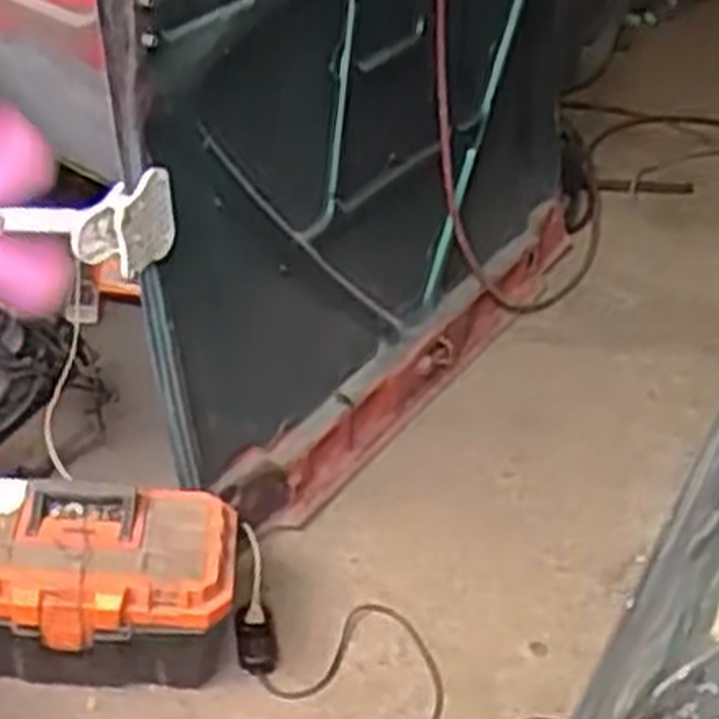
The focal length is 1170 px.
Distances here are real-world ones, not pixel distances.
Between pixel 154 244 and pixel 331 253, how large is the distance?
439 millimetres

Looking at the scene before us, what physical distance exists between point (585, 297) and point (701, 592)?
1947 mm

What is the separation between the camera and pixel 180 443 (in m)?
1.643

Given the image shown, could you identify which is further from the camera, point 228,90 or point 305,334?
point 305,334

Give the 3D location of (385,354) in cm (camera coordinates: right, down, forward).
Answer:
(4.2, -0.9, 194.1)

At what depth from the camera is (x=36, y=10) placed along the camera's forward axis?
1.554m

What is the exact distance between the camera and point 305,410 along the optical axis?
1809 mm

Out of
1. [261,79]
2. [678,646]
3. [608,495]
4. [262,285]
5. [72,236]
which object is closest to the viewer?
[678,646]

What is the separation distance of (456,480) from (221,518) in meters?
0.535

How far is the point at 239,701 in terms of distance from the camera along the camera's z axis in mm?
1545

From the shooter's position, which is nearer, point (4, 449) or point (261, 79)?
point (261, 79)

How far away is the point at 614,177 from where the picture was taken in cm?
276.7

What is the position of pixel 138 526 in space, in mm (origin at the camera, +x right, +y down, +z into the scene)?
(-284, 213, 1501)

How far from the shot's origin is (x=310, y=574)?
1.752 meters

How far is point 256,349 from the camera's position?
66.76 inches

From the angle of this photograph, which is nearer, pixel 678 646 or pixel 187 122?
pixel 678 646

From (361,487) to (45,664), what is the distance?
578 mm

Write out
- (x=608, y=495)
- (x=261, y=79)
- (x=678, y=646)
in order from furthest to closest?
(x=608, y=495) → (x=261, y=79) → (x=678, y=646)

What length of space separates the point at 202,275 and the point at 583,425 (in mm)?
809

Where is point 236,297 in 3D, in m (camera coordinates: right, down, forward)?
(-0.173, -0.088, 1.635)

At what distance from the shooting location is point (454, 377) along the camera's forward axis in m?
2.105

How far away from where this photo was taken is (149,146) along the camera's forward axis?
134.9 centimetres

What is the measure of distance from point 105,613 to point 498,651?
58.5 centimetres
